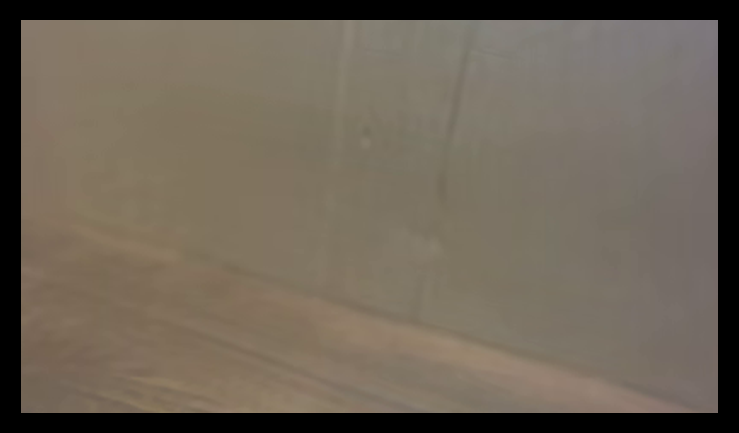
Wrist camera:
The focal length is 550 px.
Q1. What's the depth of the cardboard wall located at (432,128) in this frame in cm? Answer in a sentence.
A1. The cardboard wall located at (432,128) sits 64.1 centimetres from the camera.

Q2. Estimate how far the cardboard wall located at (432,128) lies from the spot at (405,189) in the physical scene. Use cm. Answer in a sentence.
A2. The actual distance between the spot at (405,189) and the cardboard wall located at (432,128) is close to 7.9 centimetres.

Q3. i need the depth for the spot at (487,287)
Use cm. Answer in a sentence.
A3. The spot at (487,287) has a depth from the camera of 67.1 centimetres.

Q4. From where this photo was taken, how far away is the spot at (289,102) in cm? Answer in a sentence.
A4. The distance from the camera to the spot at (289,102) is 69.4 centimetres.

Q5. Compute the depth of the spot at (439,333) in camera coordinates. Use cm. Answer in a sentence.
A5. In this image, the depth of the spot at (439,333) is roughly 69.9 centimetres.

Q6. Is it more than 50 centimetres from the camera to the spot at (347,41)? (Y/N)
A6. Y.

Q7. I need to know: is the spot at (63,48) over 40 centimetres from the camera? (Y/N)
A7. Y.

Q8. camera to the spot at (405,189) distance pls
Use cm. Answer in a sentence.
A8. From the viewpoint of this photo, the spot at (405,189) is 67.2 centimetres away.

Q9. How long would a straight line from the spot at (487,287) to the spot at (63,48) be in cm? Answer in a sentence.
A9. The spot at (63,48) lies at a distance from the spot at (487,287) of about 71.0 centimetres.

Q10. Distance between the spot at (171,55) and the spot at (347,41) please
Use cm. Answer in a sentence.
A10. The distance from the spot at (171,55) to the spot at (347,41) is 26.0 centimetres.

